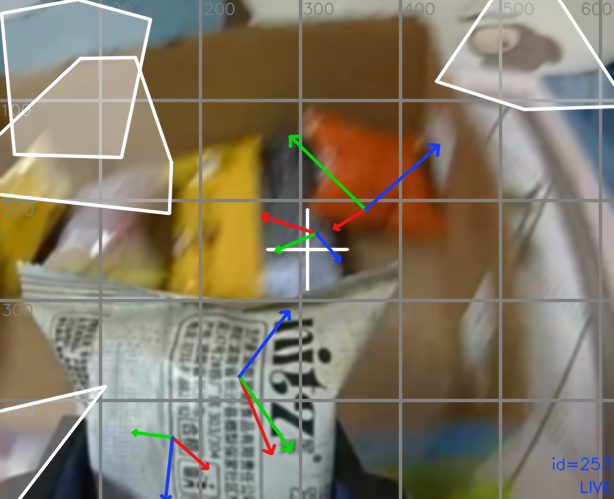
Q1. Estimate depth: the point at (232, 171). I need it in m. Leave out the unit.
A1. 0.339

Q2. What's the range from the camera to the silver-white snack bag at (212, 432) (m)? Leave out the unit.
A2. 0.098

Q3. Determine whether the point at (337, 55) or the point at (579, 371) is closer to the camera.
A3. point at (579, 371)

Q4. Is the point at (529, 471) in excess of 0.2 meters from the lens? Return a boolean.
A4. true

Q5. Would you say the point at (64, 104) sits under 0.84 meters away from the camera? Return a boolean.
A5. true

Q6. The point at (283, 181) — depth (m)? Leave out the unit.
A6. 0.330

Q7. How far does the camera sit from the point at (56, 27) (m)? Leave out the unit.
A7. 1.042

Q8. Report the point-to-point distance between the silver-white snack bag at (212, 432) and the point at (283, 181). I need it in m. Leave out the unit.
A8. 0.244

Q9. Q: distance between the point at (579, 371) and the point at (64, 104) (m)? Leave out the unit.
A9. 0.381

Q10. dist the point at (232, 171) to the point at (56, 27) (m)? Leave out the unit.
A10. 0.972

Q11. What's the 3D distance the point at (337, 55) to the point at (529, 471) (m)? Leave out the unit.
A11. 0.271

